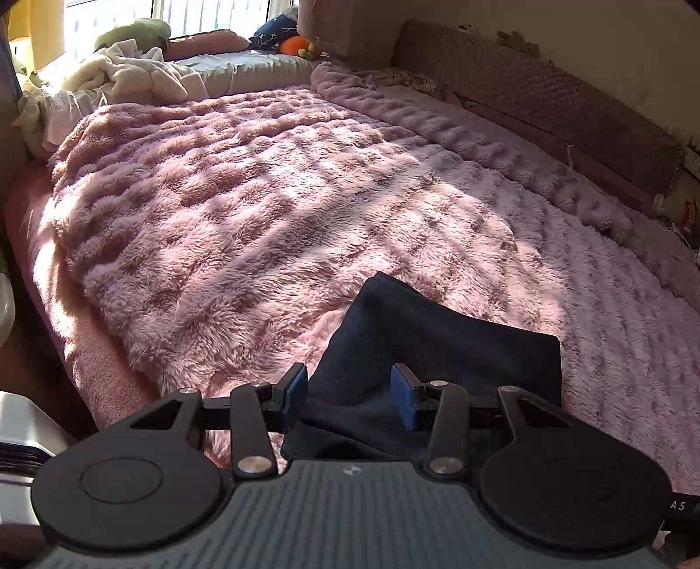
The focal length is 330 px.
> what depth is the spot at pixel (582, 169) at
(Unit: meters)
That's 1.296 m.
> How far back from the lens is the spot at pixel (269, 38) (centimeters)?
128.5 cm.
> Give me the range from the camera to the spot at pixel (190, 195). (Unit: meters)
Maybe 0.456 m.
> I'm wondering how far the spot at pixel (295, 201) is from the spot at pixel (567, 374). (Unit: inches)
17.8 in or so.
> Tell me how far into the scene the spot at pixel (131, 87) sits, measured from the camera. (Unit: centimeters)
Close to 67.8 cm.
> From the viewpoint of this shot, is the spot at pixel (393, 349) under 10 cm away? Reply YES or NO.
NO
